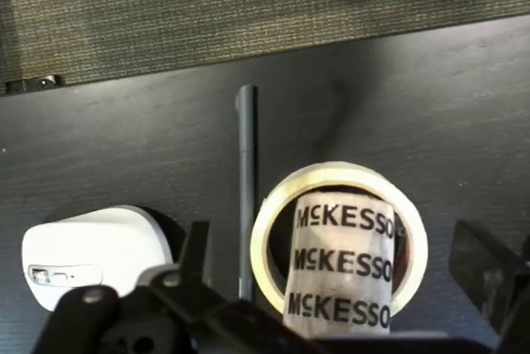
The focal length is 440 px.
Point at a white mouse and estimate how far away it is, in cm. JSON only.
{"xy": [94, 248], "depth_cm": 25.4}
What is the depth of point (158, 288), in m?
0.112
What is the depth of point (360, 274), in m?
0.205
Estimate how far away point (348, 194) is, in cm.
21.7
